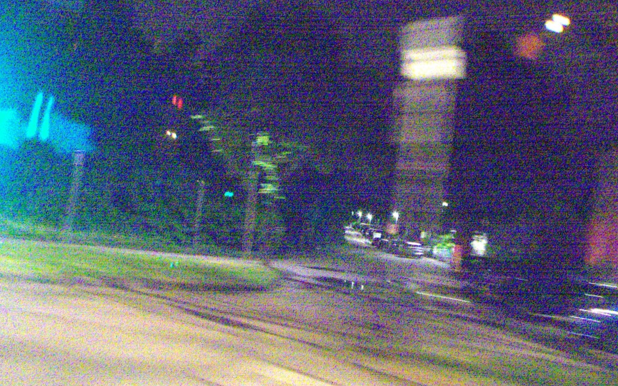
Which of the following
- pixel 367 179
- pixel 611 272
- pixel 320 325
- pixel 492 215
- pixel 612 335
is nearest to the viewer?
pixel 320 325

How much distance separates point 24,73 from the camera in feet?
113

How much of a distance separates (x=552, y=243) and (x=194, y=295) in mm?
27189

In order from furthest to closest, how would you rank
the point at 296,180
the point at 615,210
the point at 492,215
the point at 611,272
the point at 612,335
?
the point at 296,180, the point at 492,215, the point at 615,210, the point at 611,272, the point at 612,335

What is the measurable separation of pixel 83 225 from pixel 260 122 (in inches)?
616

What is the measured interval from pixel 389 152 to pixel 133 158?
60.0 ft

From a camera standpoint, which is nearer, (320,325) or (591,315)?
(320,325)

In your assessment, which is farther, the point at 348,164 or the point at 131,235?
the point at 131,235

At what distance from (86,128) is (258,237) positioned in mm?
12618

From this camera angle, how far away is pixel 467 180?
98.5 feet

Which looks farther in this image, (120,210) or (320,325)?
(120,210)

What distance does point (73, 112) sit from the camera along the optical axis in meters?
31.0

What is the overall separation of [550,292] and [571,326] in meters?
2.79

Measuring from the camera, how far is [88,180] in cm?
2736

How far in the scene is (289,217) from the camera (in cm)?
5109

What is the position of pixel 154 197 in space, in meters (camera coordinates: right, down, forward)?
(-8.61, 0.32, 28.46)

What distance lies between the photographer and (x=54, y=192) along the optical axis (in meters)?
26.4

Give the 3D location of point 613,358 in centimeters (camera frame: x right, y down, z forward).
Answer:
(593, 308, 872)

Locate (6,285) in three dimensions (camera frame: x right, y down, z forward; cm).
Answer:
(-481, 145, 818)

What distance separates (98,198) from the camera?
2776 cm

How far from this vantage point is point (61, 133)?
28.5 metres

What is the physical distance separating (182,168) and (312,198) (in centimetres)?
2134

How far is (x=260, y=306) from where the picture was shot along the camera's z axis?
9.92 m
